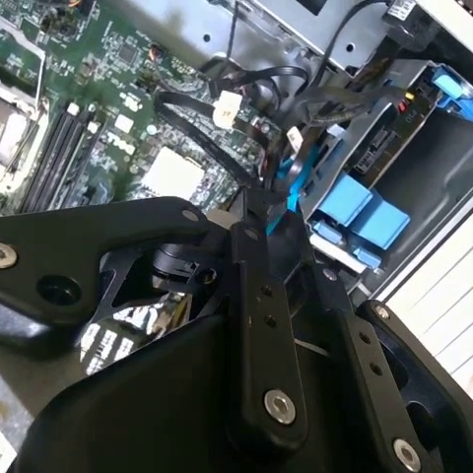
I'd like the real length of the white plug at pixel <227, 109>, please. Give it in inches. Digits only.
0.9
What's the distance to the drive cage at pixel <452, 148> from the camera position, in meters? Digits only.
0.269
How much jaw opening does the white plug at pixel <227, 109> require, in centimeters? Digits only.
1.5
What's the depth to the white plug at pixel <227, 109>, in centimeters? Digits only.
23.8
